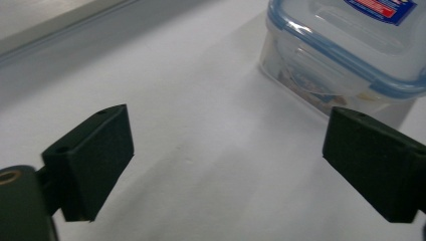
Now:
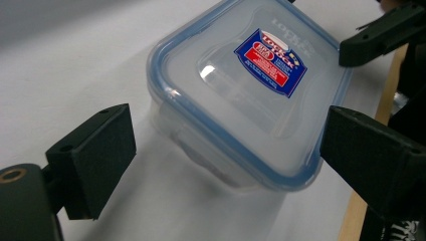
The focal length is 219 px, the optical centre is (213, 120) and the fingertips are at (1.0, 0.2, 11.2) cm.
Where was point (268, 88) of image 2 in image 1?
[374, 19]
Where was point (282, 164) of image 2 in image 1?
[396, 73]
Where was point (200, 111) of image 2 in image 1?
[314, 33]
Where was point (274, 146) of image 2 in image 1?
[386, 60]
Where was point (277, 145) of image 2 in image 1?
[391, 59]
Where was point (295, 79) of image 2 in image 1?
[404, 12]
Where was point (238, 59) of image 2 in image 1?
[343, 0]
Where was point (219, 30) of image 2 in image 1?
out of view
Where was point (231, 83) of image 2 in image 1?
[339, 15]
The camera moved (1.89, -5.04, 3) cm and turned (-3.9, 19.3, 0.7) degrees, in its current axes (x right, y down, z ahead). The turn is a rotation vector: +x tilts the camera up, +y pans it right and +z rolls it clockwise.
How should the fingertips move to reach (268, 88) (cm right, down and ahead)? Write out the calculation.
In image 1: (374, 19)
Lens distortion: small
Without the rotation = (374, 19) rotated by (3.9, -19.3, -0.7) degrees = (282, 17)
Shift in y = 17 - 88 = -71 px
Pixels from centre = 17 - 120 = -103 px
Depth = (focal length * move down - pixels from centre * move ahead) / shift = (219 * (-5.04) - (-103) * 3) / (-71) = (-1103.76 - (-309)) / (-71) = -794.76 / (-71) = 11.2 cm
Right of the camera = (x - centre x) * depth / focal length = (268 - 213) * 11.2 / 219 = 2.8 cm
Down from the camera = (y - centre y) * depth / focal length = (88 - 120) * 11.2 / 219 = -1.6 cm
From the fingertips = (right, down, depth) - fingertips = (2.8, -1.6, 11.2) - (1.0, 0.2, 11.2) = (1.8, -1.8, 0.0) cm
Between the fingers? maybe
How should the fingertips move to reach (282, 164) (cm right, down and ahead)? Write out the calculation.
In image 1: (396, 73)
Lens distortion: small
Without the rotation = (396, 73) rotated by (3.9, -19.3, -0.7) degrees = (296, 66)
Shift in y = 66 - 164 = -98 px
Pixels from centre = 66 - 120 = -54 px
Depth = (focal length * move down - pixels from centre * move ahead) / shift = (219 * (-5.04) - (-54) * 3) / (-98) = (-1103.76 - (-162)) / (-98) = -941.76 / (-98) = 9.6 cm
Right of the camera = (x - centre x) * depth / focal length = (282 - 213) * 9.6 / 219 = 3.0 cm
Down from the camera = (y - centre y) * depth / focal length = (164 - 120) * 9.6 / 219 = 1.9 cm
From the fingertips = (right, down, depth) - fingertips = (3.0, 1.9, 9.6) - (1.0, 0.2, 11.2) = (2.0, 1.7, -1.6) cm
Between the fingers? maybe
